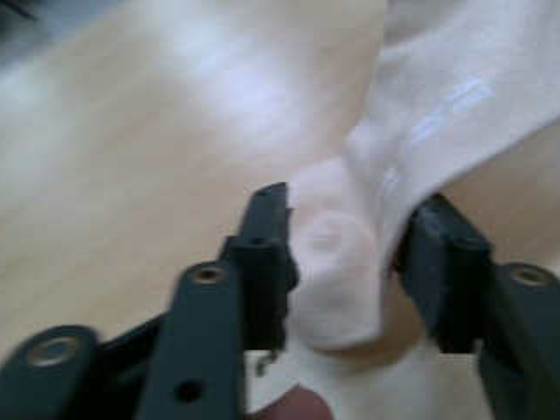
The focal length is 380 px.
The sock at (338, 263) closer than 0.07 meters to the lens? Nope.
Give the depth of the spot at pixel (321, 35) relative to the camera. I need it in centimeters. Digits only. 23.0
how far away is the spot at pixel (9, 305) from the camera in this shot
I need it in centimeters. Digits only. 19.1
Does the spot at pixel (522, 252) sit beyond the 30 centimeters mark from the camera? Nope.
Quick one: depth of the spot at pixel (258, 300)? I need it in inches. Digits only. 3.1
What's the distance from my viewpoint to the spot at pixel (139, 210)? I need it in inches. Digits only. 7.8
